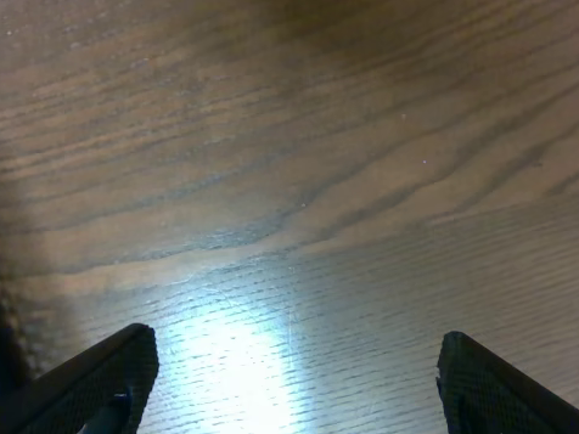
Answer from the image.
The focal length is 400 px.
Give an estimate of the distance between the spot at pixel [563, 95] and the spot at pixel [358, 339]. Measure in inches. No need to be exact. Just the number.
7
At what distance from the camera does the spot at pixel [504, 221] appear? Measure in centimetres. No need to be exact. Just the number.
21
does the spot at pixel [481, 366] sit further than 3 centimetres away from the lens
Yes.
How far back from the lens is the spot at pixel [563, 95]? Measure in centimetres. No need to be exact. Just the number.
20
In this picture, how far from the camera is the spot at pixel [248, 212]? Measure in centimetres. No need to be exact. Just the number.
21
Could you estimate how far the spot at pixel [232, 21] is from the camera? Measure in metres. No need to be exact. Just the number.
0.20
